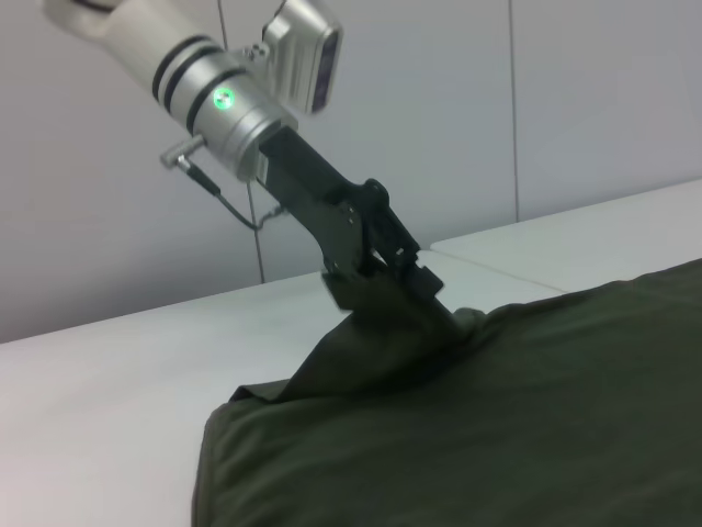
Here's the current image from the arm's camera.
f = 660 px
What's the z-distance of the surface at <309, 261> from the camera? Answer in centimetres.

88.5 cm

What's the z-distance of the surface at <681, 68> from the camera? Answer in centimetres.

104.5 cm

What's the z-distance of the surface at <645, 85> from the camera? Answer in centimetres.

102.6 cm

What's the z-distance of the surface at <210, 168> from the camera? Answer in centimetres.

81.3 cm

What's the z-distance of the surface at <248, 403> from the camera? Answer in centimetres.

47.6 cm

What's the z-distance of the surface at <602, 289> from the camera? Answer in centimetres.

64.3 cm

